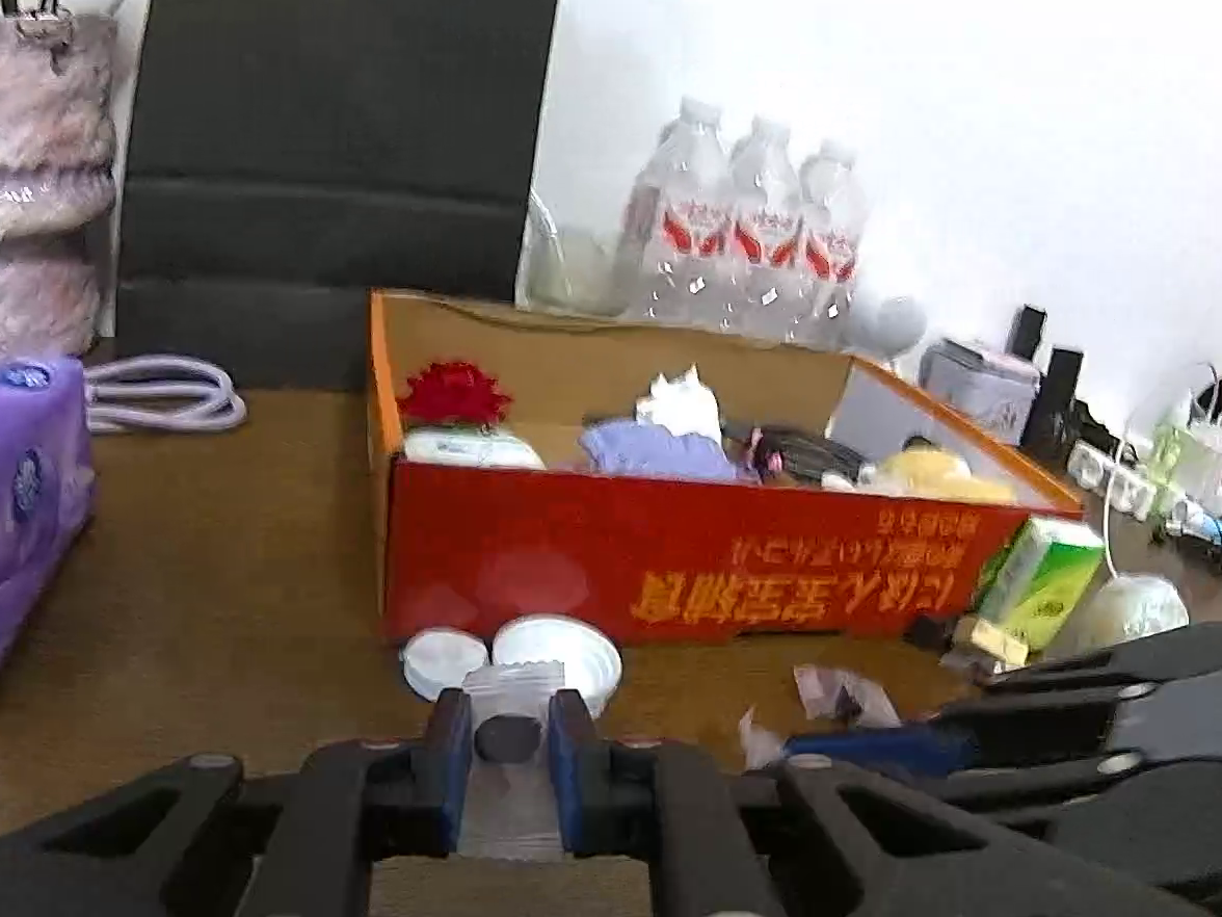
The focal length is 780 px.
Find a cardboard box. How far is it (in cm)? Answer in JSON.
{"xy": [657, 559], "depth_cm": 25.7}
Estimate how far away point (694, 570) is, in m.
0.263
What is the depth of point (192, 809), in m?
0.078
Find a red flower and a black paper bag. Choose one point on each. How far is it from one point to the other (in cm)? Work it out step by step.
Red flower: at (449, 391), depth: about 39.3 cm
Black paper bag: at (339, 96), depth: about 39.6 cm
Gap in the image plane: about 19.2 cm
Depth gap = 39.6 - 39.3 = 0.3 cm
Distance = sqrt(gap in the image plane^2 + depth gap^2) = sqrt(19.2^2 + 0.3^2) = 19.2 cm
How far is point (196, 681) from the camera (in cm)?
22.6
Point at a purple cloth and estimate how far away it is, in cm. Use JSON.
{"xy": [621, 447], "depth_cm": 37.2}
